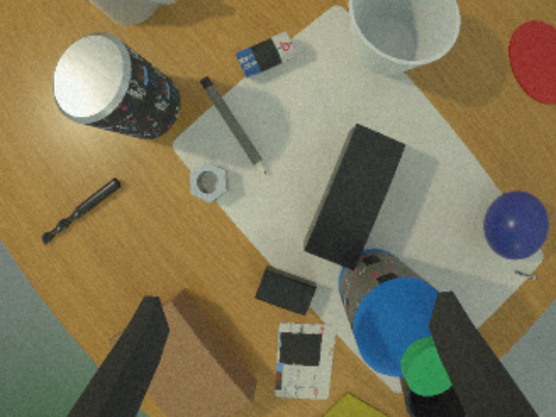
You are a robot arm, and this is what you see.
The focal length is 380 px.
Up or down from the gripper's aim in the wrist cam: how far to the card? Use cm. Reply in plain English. 20.7 centimeters down.
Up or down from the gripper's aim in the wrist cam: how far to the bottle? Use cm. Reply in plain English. 5.6 centimeters down.
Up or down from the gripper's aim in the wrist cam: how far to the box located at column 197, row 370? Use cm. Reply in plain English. 18.2 centimeters down.
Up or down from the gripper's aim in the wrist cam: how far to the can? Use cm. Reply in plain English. 5.8 centimeters up.
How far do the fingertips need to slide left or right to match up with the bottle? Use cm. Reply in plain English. Approximately 5.5 centimeters right.
